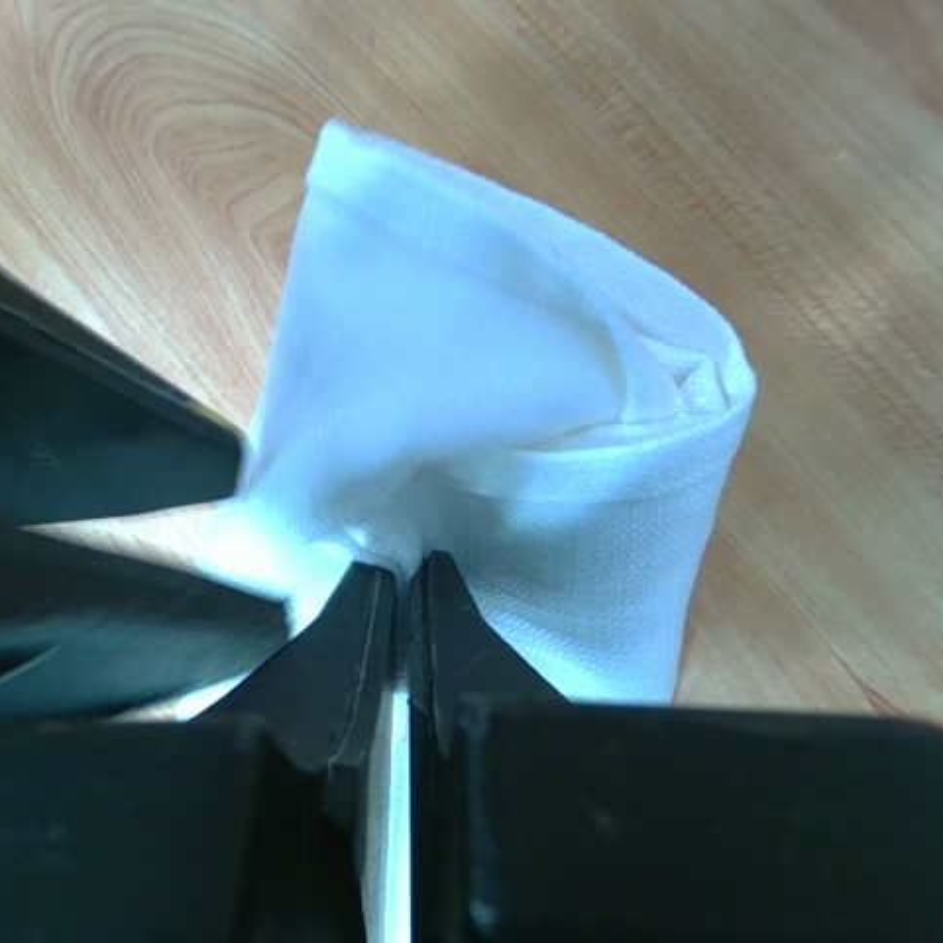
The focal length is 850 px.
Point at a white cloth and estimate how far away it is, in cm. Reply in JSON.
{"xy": [499, 421], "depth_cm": 11.4}
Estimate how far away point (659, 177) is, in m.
0.128
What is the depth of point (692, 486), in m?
0.119
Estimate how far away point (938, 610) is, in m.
0.131
